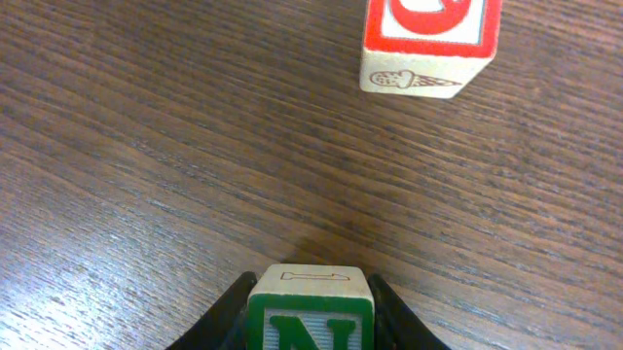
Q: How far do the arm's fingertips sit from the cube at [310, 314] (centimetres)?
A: 2.2
